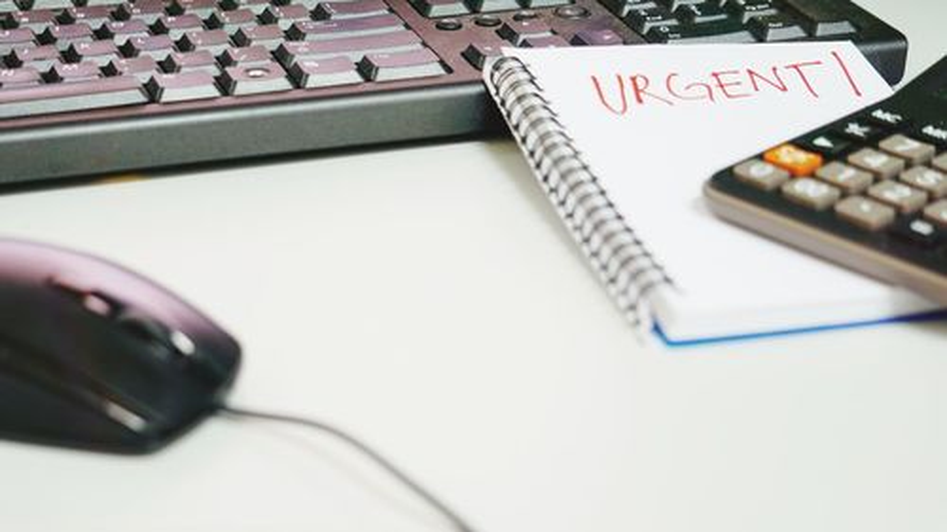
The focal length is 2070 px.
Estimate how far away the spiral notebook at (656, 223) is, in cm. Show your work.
Opposite edges: (489, 92), (892, 92)
Actual span: about 10.7 cm
Apparent span = 892 - 489 = 403 px
Depth = focal length * actual span / apparent span = 2070 * 10.7 / 403 = 55.0 cm
